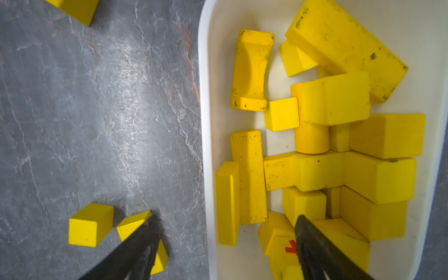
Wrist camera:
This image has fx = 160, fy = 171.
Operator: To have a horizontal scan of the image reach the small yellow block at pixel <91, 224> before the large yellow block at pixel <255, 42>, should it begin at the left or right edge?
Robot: left
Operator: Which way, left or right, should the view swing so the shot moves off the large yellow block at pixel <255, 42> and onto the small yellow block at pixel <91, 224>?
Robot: left
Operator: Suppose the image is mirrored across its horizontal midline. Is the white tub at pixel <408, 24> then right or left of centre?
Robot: right
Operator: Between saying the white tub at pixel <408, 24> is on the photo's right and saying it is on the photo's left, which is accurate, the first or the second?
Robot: the first
